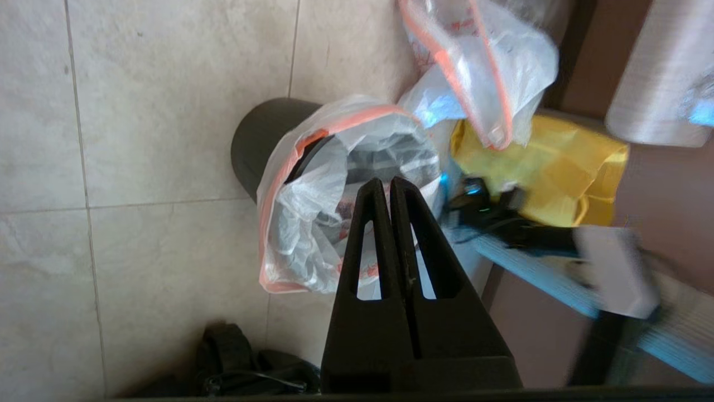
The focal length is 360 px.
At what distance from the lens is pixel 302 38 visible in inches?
24.60

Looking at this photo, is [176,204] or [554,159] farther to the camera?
[554,159]

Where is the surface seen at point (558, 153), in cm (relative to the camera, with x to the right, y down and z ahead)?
(41.1, -10.2, 72.9)

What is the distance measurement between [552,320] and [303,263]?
1041 mm

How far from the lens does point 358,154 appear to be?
558mm

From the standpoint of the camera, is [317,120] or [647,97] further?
[647,97]

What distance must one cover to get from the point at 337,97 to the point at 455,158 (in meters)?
0.37

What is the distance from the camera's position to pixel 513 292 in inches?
49.21

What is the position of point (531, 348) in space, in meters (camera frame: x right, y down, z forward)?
(0.600, 0.494, 1.224)

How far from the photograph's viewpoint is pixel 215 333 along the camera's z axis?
0.68m

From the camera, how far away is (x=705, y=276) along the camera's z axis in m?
0.84

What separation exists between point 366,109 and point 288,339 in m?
0.66

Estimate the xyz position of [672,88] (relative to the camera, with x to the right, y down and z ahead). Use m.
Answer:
(0.504, -0.184, 0.570)

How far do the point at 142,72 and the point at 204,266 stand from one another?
34.5 cm

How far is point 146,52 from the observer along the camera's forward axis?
51.1cm

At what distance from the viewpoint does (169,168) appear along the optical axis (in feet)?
1.90

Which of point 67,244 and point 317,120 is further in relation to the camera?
point 67,244

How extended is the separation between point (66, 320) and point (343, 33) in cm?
67.7

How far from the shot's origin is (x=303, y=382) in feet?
2.03

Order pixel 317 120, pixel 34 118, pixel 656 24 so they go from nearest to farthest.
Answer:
pixel 317 120, pixel 34 118, pixel 656 24

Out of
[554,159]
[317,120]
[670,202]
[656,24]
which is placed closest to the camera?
[317,120]

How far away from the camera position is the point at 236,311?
29.69 inches

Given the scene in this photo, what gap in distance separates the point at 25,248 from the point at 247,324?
0.41 metres
